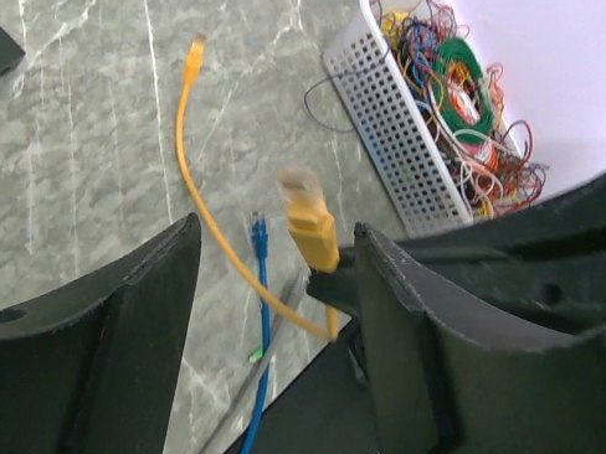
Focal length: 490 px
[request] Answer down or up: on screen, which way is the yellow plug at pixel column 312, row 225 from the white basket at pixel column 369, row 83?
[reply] down
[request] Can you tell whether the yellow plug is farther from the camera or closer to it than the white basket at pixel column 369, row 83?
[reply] closer
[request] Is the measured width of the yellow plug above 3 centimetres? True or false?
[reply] false
